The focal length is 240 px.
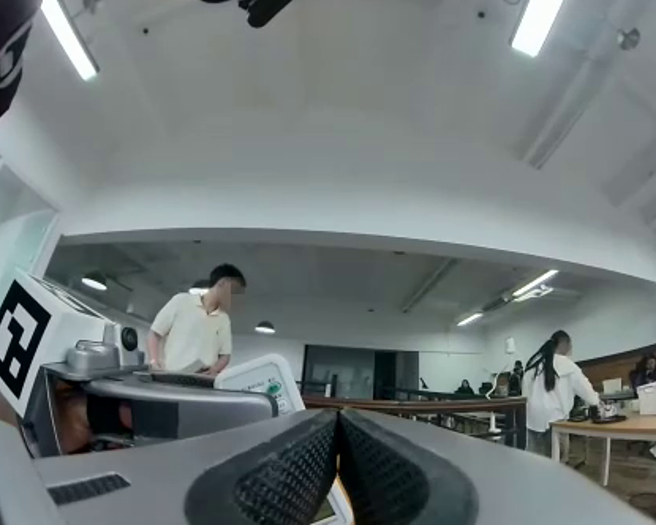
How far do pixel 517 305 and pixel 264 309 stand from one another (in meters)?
6.862

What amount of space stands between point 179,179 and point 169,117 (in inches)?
47.45

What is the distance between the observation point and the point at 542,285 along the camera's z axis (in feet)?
12.323

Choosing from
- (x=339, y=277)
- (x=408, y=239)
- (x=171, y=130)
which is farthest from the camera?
(x=339, y=277)

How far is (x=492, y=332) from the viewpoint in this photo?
19.153ft

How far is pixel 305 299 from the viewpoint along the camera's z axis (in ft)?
21.911

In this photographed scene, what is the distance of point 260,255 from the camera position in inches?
194.10

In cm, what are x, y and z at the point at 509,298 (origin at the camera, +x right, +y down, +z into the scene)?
(393.3, 69.6, 434.9)

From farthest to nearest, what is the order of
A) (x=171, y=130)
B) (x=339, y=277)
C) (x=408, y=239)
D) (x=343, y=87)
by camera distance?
1. (x=339, y=277)
2. (x=171, y=130)
3. (x=343, y=87)
4. (x=408, y=239)

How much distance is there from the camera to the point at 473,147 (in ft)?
7.849

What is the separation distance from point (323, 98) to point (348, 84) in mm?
325

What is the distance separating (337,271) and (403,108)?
11.294 feet

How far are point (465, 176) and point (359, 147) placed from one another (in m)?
1.120

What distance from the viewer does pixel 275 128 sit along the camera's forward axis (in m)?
2.525

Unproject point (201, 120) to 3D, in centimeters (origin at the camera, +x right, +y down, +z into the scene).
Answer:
(-163.7, -186.4, 272.6)

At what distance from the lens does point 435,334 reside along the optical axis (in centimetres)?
624.1

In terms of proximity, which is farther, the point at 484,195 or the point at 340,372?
the point at 340,372

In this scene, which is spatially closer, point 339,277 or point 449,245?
point 449,245

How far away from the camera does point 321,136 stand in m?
2.428

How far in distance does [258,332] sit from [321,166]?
5250mm

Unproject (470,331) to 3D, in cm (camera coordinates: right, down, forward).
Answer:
(422.8, 198.0, 622.1)

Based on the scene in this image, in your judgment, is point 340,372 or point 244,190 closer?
point 244,190

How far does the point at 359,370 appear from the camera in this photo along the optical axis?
234.91 inches
